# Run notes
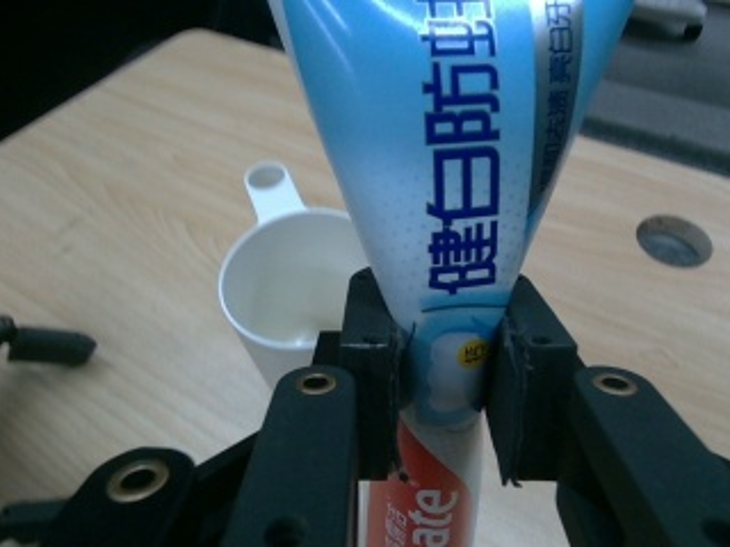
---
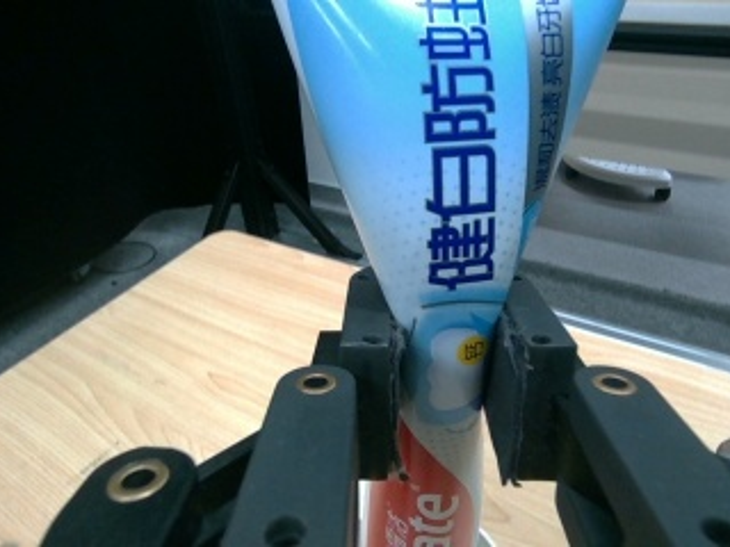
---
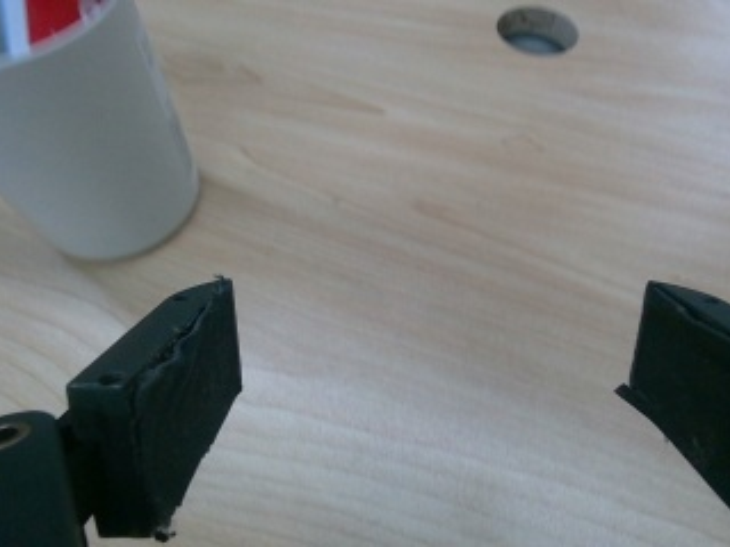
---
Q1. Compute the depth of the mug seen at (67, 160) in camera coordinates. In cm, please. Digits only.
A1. 16.3

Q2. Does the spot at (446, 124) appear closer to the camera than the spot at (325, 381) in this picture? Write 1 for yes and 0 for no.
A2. 0

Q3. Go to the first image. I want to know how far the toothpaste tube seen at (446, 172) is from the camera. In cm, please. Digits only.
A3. 6.8

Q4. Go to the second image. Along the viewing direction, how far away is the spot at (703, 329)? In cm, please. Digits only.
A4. 120.8

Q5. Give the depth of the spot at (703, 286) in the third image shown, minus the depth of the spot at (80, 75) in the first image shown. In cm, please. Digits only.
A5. -123.8

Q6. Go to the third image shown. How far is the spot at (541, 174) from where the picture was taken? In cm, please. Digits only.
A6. 23.4

